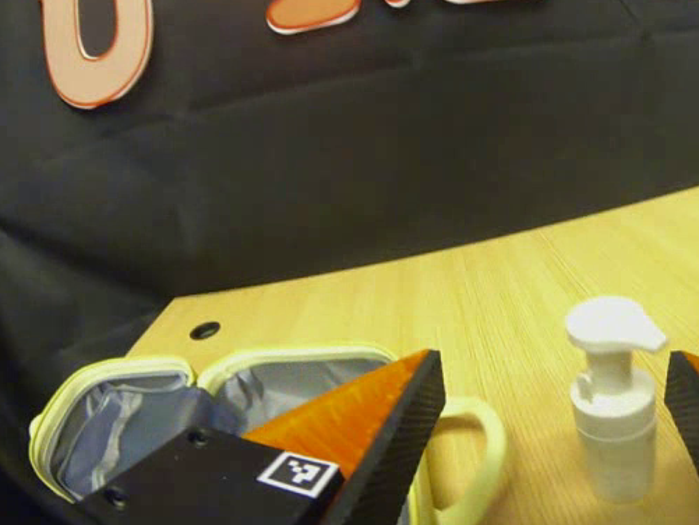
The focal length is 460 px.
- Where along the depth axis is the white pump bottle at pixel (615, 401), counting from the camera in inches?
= 6.5
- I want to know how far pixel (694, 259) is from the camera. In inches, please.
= 16.7
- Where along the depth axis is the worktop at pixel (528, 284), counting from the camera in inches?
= 20.7
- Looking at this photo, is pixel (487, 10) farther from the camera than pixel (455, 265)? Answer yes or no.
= No
